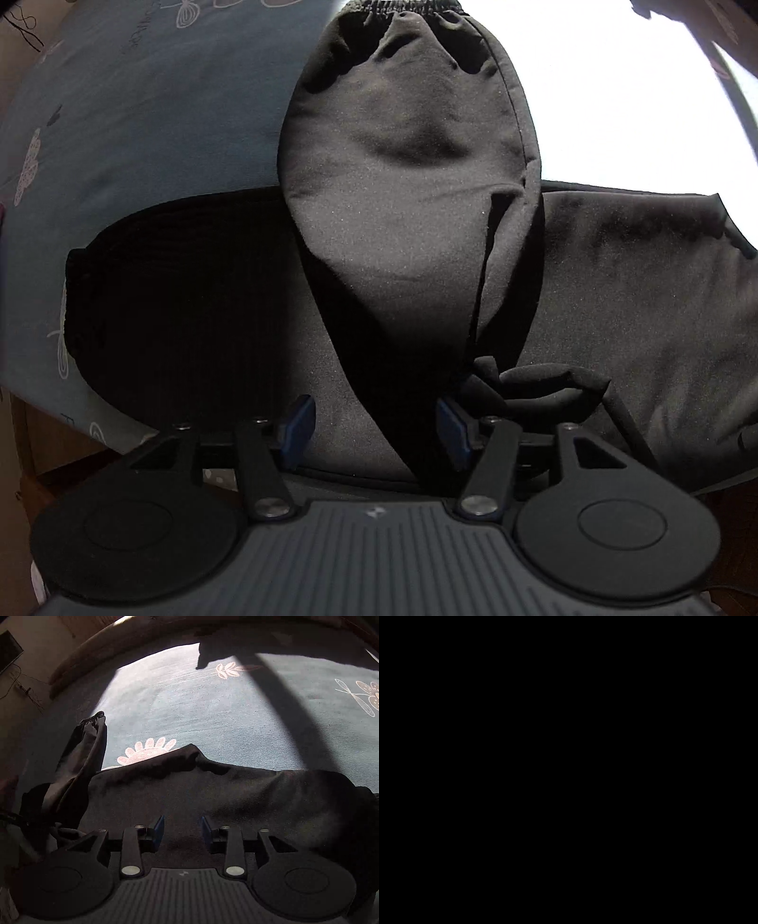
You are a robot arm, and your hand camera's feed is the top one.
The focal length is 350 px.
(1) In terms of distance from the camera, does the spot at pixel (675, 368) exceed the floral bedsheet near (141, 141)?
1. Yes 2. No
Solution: 2
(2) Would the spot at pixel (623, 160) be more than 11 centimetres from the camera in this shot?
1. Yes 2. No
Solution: 1
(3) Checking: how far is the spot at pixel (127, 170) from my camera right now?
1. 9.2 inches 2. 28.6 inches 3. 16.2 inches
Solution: 1
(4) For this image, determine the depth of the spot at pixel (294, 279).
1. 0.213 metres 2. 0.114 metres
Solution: 1
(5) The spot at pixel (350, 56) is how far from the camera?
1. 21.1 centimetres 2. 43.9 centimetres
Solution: 1
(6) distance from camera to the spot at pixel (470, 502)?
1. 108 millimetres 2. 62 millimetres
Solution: 2
